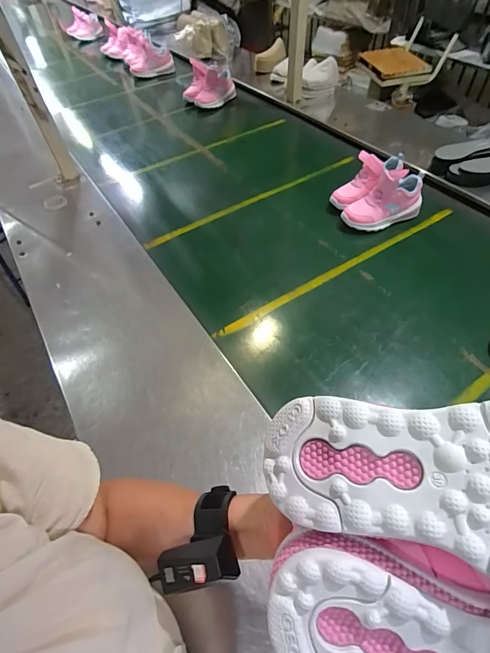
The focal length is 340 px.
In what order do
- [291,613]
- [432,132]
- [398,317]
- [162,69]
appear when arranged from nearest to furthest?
[291,613] → [398,317] → [162,69] → [432,132]

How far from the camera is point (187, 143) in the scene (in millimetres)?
1109

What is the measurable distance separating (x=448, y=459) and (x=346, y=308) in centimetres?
53.3

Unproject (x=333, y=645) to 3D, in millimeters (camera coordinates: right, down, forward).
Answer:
(48, 173, 184)

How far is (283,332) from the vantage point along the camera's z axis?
66.9cm

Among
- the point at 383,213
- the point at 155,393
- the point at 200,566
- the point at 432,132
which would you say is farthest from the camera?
the point at 432,132

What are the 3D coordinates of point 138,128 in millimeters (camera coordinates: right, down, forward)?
(-385, -718, 1226)

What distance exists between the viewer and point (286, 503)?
201 mm

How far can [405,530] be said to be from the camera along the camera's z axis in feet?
0.570

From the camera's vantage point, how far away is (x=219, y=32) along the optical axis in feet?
4.872

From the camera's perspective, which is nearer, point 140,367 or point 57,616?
point 57,616

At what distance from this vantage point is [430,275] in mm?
773

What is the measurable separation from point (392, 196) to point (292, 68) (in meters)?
0.814

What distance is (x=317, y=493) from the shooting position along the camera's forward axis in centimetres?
19.7

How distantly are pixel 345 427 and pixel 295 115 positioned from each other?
1262 millimetres

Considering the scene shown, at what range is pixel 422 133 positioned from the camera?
1.810 metres

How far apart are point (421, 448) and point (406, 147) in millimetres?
2144

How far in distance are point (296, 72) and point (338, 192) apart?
685 mm

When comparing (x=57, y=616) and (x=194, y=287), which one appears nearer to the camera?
(x=57, y=616)

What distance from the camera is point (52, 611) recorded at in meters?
0.200

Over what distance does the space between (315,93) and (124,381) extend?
3.944ft

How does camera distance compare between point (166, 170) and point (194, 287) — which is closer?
point (194, 287)

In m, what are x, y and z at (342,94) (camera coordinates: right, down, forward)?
(0.581, -1.375, 2.011)
